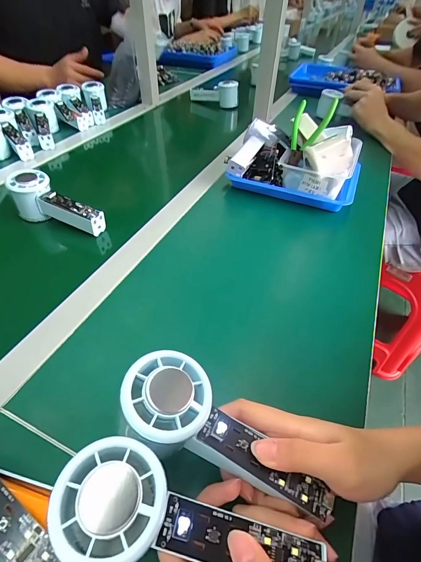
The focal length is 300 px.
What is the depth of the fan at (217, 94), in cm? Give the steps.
Edges: (189, 94), (238, 94)
Physical span ≈ 14.2 cm
Span in the image = 238 − 189 = 49 px
Depth = focal length × physical span / span in the image = 300 × 14.2 / 49 = 86.9 cm
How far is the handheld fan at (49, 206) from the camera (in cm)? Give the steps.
Edges: (7, 176), (97, 237)
Physical span ≈ 15.8 cm
Span in the image = √((97 − 7)² + (237 − 176)²) = 109 px
Depth = focal length × physical span / span in the image = 300 × 15.8 / 109 = 43.5 cm
